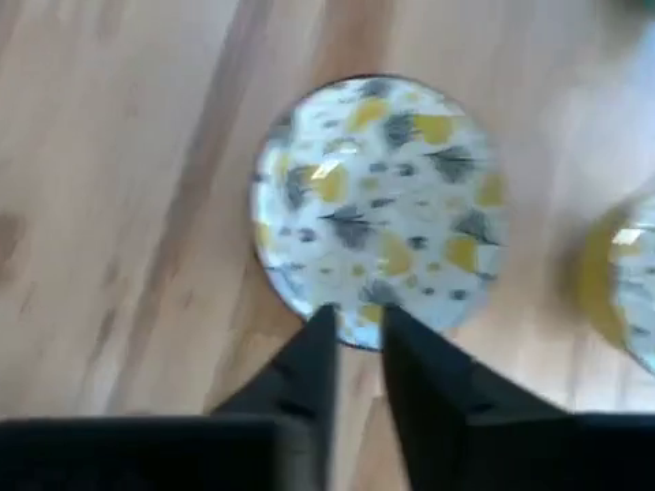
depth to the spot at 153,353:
0.204 m
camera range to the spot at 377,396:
0.239 m
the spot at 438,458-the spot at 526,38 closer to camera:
the spot at 438,458
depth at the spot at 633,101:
0.313 m
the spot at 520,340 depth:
0.272 m
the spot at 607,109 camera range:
0.305 m
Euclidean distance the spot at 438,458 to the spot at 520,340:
0.231 m
